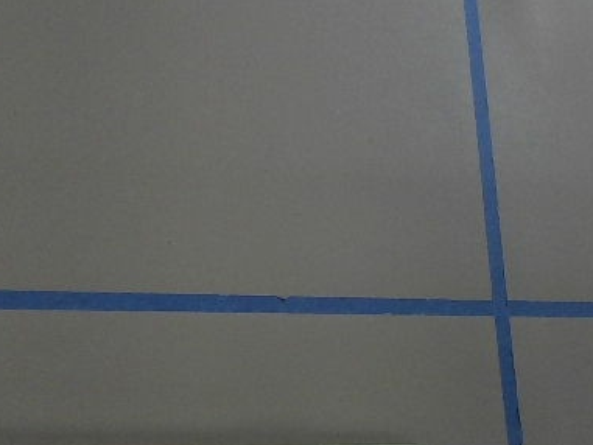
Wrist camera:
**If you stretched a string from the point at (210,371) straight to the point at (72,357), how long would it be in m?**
0.069

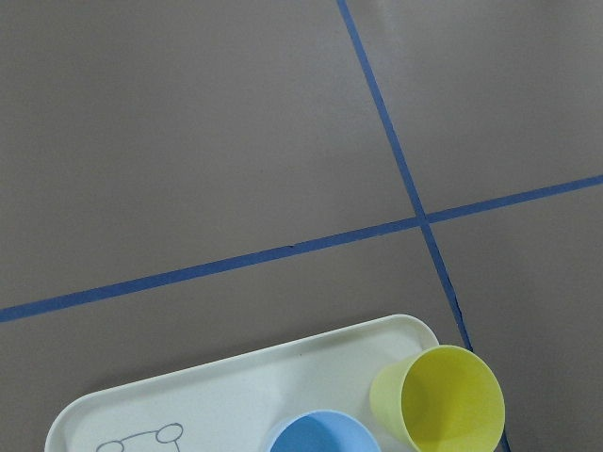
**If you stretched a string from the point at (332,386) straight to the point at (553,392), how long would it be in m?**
0.210

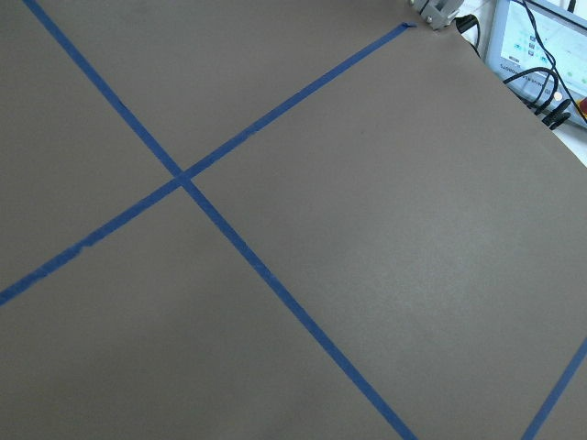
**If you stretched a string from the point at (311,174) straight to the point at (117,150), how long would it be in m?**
0.184

